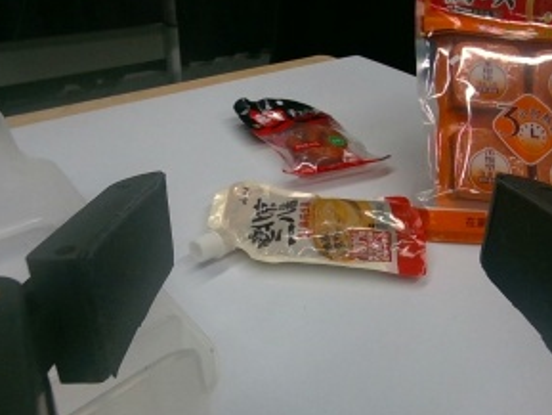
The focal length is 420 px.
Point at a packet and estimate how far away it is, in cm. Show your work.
Location: (291, 226)
Opposite edges: (209, 220), (422, 236)
Span in the image = √((422 - 209)² + (236 - 220)²) = 214 px
Physical span ≈ 15.8 cm
Distance from the camera = focal length × physical span / span in the image = 420 × 15.8 / 214 = 31.0 cm
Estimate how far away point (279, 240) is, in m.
0.299
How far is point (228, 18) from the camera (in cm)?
245.5
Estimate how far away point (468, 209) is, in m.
0.337
